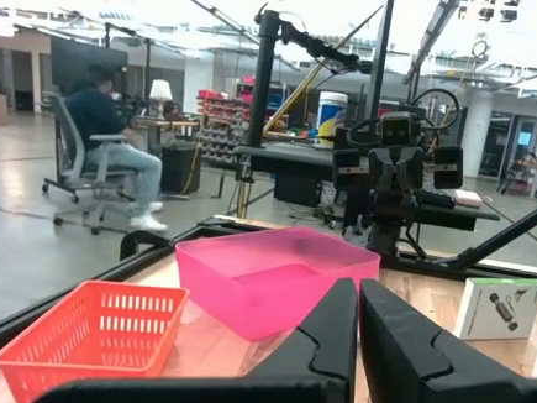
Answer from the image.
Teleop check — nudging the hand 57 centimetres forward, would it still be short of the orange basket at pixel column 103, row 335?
No.

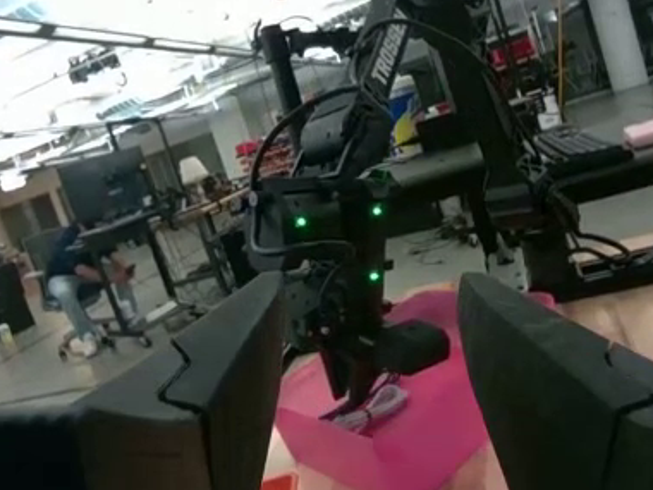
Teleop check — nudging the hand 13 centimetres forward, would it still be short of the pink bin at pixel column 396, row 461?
Yes.

